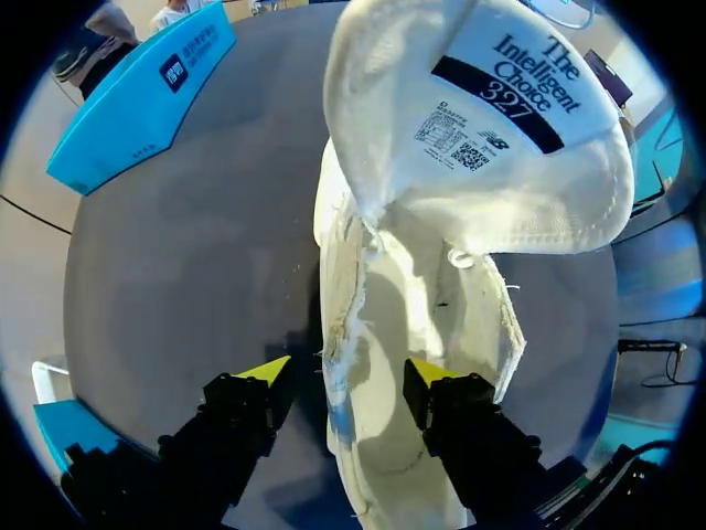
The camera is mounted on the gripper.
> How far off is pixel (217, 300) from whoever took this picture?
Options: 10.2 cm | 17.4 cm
17.4 cm
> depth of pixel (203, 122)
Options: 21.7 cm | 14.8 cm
21.7 cm
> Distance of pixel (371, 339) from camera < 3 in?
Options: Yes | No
No
